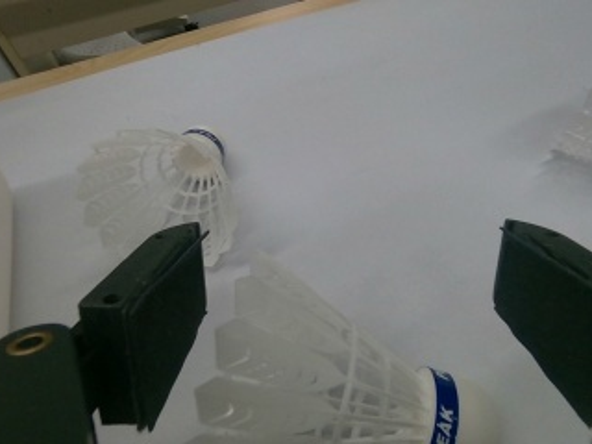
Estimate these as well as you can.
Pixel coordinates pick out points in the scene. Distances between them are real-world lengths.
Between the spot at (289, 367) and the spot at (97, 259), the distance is 12.7 cm.
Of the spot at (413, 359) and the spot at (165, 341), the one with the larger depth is the spot at (413, 359).
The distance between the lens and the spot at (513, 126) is 22.1 cm.
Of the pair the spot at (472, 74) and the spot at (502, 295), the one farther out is the spot at (472, 74).
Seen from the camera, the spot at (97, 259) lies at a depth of 19.0 cm.
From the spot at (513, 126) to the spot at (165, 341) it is 21.7 cm.
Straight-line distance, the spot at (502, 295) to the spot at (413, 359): 5.5 cm.
